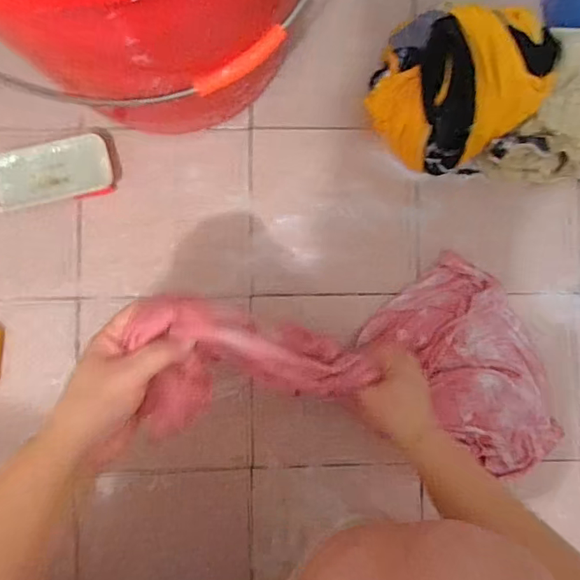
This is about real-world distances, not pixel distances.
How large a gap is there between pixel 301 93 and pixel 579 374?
476mm

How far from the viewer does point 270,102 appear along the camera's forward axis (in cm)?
57.4

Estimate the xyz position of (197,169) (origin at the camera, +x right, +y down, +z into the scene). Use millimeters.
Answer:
(-112, -145, 573)

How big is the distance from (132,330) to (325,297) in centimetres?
27.5

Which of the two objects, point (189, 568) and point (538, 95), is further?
point (189, 568)

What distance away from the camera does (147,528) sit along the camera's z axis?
564mm

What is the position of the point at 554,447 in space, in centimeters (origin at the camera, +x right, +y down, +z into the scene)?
(31.0, 18.5, 56.0)

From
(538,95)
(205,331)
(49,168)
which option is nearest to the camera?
(205,331)

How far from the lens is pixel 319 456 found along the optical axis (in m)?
0.557

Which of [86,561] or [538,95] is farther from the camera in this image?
[86,561]

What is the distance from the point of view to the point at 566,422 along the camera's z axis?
57.3 cm

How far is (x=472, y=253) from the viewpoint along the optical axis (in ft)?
1.877

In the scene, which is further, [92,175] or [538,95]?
[92,175]

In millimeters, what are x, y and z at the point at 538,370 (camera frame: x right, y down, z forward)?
(291, 94, 557)

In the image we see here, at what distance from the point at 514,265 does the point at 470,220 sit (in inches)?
3.13

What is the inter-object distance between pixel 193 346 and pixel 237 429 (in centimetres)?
23.5

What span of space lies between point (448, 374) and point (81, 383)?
40.2cm

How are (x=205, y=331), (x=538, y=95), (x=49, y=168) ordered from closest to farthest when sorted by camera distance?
(x=205, y=331)
(x=538, y=95)
(x=49, y=168)

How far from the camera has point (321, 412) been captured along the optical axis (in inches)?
21.86

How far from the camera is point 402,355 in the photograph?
48.8cm

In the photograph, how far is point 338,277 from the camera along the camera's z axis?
0.572 metres

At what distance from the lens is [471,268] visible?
22.41 inches

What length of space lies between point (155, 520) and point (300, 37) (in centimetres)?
60.0
